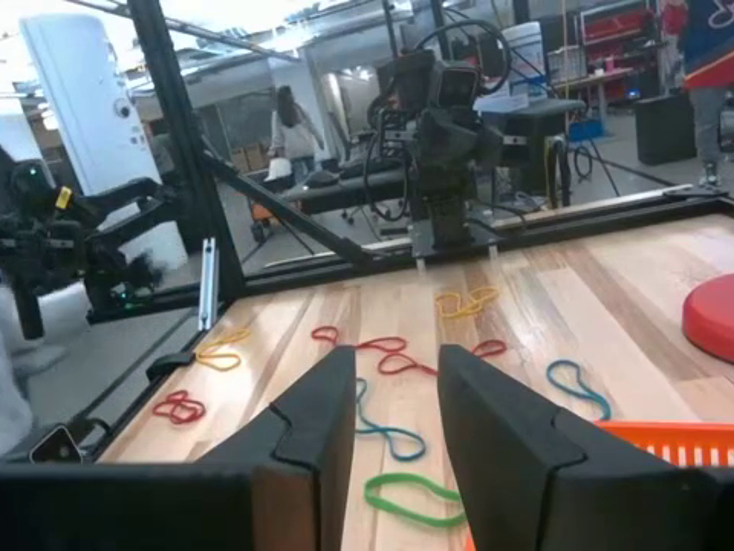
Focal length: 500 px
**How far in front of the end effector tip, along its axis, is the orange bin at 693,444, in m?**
0.113 m.

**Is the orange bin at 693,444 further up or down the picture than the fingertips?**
Down.

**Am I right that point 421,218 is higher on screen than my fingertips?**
Yes.

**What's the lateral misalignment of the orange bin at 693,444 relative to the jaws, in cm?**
16.5 cm right.

